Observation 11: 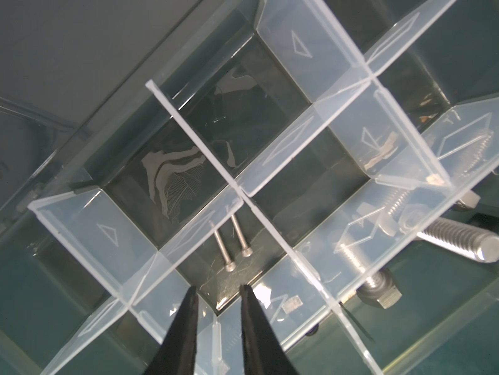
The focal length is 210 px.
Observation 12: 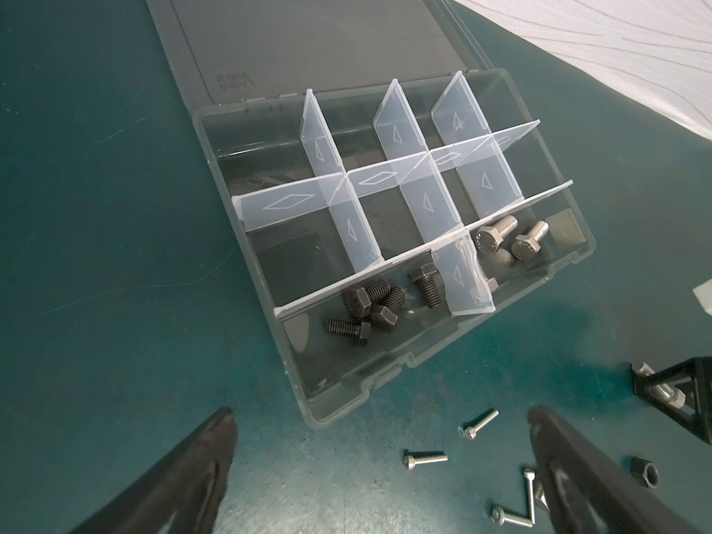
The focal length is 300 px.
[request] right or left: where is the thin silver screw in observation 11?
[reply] right
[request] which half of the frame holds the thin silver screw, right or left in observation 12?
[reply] right
